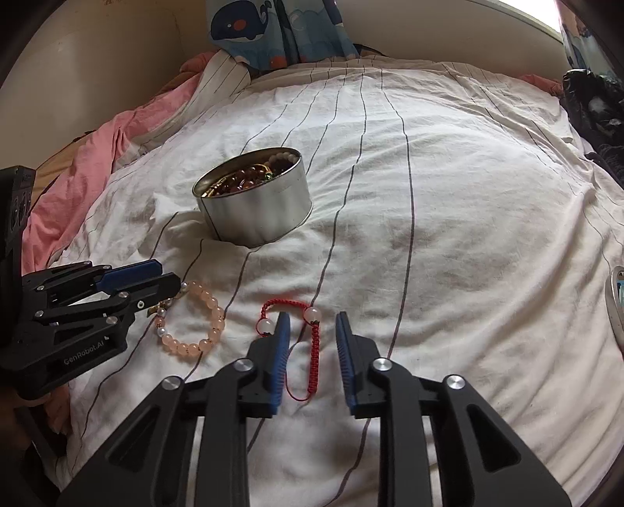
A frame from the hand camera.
- How far would I have to move to get from the round metal tin seen at x=257, y=211 to pixel x=419, y=124 in a straight line?
- 11in.
- How far would I have to move to get from pixel x=435, y=300 to pixel x=148, y=185 in a straight line?
- 15in.
- How far would I have to move to get from pixel x=365, y=327 to pixel x=272, y=127 in a straight line?
- 14in.
- How far would I have to move to get from pixel x=189, y=100 to pixel x=144, y=221 in a straight line?
- 21in.
- What's the depth of the round metal tin seen at x=257, y=211 in this frame?
- 7in.
